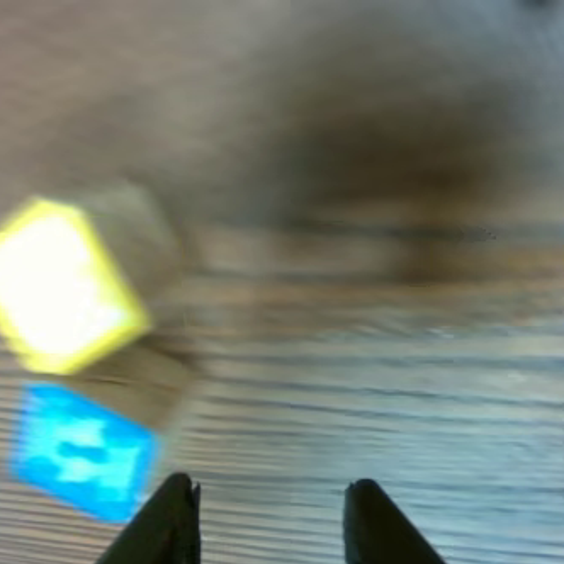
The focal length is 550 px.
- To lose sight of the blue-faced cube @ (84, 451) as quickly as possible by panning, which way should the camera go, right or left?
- Right
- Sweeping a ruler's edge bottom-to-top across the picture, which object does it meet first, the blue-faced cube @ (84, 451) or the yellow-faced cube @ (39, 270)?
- The blue-faced cube
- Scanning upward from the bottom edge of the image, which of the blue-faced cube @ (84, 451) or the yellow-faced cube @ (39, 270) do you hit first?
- The blue-faced cube
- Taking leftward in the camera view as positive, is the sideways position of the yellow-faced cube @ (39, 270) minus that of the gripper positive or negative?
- Positive
